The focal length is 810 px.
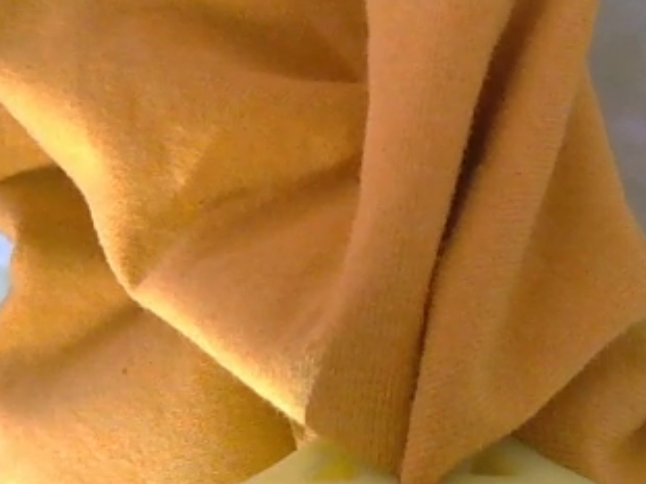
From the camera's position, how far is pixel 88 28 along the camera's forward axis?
4.66 inches

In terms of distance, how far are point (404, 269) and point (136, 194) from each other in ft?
0.146

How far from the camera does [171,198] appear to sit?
4.51 inches

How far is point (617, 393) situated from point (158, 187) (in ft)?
0.222

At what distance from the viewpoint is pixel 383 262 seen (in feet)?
0.288

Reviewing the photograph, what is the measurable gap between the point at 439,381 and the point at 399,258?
1.3 cm

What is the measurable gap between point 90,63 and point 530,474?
80 millimetres

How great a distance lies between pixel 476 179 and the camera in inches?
3.62

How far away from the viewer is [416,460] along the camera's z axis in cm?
8.1

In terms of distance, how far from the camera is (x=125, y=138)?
0.114 m

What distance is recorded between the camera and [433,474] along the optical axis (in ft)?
0.263

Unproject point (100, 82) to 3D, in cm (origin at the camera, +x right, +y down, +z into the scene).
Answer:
(-3.1, -2.3, 11.5)

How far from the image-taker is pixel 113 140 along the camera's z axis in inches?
4.49

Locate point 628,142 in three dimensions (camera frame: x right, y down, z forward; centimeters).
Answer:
(6.1, -2.0, 15.5)

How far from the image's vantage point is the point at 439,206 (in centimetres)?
8.9

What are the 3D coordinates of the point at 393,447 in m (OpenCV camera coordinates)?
(0.007, 0.021, 0.085)
